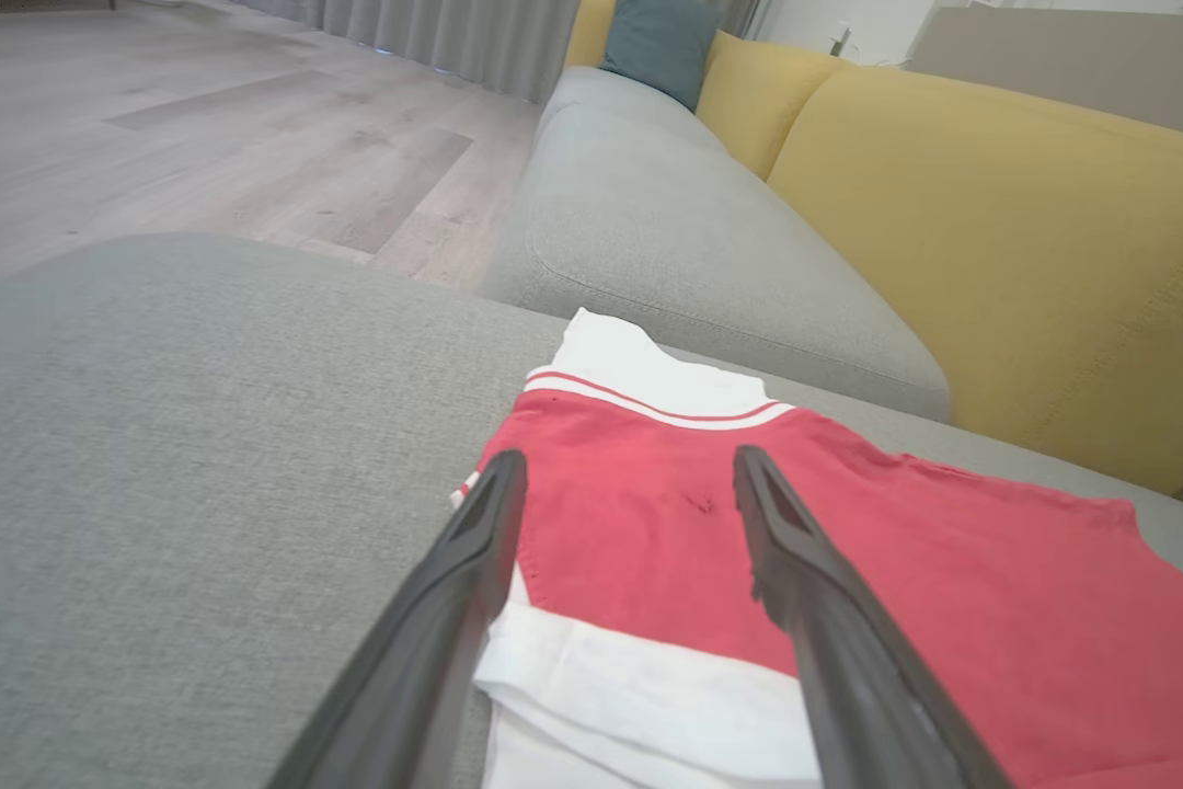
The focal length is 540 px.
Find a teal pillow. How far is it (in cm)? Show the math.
Location: (663, 29)
Opposite edges: (609, 33), (704, 58)
Apparent size = sqrt((704 - 609)^2 + (58 - 33)^2) = 98 px
Physical size ≈ 43.0 cm
Depth = focal length * physical size / apparent size = 540 * 43.0 / 98 = 236.9 cm
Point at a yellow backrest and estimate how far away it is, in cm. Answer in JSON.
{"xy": [1091, 248], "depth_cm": 57.2}
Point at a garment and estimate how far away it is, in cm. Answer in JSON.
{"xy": [1081, 648], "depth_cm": 24.0}
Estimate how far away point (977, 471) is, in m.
0.364
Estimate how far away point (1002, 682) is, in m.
0.208
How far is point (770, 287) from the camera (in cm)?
60.7
